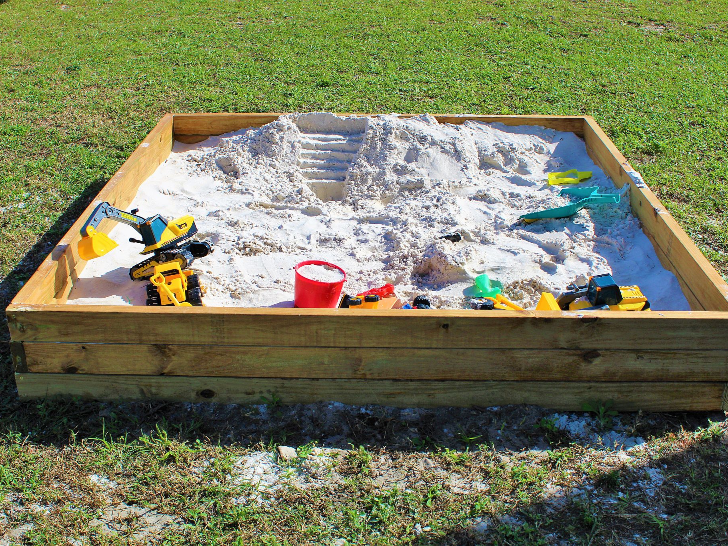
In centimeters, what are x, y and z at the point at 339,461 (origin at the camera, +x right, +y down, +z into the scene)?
(-9, 66, 215)

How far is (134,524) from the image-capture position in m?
1.92

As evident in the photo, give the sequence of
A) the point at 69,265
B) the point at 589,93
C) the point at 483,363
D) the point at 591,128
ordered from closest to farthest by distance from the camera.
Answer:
the point at 483,363
the point at 69,265
the point at 591,128
the point at 589,93

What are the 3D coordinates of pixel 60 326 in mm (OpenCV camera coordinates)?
(-1106, 194, 2240)

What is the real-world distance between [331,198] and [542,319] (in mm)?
2014

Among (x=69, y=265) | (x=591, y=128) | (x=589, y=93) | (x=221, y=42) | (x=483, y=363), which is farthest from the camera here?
(x=221, y=42)

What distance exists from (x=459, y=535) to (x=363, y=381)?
668mm

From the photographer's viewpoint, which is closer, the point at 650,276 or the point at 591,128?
the point at 650,276

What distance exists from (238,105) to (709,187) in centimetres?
387

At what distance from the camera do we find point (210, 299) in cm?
273

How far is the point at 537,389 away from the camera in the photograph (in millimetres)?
2336

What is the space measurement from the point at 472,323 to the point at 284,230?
4.85 ft

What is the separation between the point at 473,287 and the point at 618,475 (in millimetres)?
1025

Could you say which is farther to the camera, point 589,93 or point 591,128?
point 589,93

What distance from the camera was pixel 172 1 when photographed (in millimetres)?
8914

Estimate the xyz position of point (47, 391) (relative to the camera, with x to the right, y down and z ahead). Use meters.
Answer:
(-1.23, 0.46, 2.38)

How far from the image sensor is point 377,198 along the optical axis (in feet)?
12.1

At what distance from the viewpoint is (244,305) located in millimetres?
2751

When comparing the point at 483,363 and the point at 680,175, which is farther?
the point at 680,175

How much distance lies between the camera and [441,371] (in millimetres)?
2308

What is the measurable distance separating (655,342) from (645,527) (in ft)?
2.15

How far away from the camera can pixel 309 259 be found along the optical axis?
304 centimetres

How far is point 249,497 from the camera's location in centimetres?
202
